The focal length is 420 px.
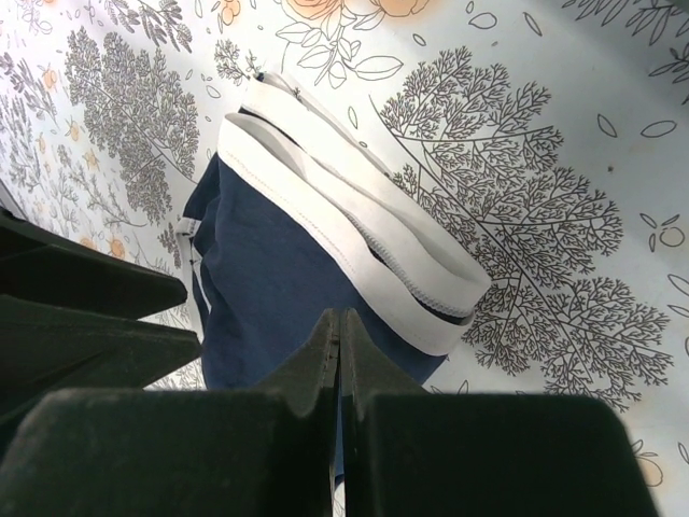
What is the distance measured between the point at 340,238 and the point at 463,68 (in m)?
0.07

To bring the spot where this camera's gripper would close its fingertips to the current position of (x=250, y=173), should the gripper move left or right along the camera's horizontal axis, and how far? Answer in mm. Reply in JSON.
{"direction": "left", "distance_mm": 39}

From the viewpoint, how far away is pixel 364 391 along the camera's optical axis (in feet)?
0.25

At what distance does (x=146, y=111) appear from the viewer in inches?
9.85

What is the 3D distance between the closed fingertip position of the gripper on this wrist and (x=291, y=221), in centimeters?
5.2

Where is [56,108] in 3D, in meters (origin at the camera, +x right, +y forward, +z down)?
(-0.222, 0.322, -0.119)

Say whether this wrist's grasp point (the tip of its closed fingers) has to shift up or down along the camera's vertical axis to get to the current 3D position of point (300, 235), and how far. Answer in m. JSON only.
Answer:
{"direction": "up", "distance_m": 0.031}

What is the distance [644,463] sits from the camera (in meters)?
0.13

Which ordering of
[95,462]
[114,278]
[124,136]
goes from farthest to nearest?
1. [124,136]
2. [114,278]
3. [95,462]

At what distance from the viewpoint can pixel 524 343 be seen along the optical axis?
148mm

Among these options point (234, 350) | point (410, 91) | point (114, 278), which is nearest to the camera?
point (410, 91)

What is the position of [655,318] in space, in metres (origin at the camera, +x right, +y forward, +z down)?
(0.091, 0.122, 0.016)

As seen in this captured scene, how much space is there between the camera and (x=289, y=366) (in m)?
0.09

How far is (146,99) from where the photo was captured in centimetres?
24.7

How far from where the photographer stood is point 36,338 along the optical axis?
0.470 ft

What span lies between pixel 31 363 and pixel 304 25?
6.43 inches

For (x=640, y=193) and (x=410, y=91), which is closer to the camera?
(x=640, y=193)

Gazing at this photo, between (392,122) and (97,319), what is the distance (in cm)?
13.2

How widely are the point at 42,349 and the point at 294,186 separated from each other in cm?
10.8

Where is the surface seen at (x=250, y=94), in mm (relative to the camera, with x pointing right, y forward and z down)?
(-42, 185, -74)

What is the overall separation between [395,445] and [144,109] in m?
0.27

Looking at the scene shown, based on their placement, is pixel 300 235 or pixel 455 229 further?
pixel 300 235

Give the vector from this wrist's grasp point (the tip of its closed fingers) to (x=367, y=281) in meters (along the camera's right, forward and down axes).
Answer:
(0.010, 0.007, -0.012)

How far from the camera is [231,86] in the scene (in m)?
0.20

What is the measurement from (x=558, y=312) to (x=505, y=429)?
0.12 metres

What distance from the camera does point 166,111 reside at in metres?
0.24
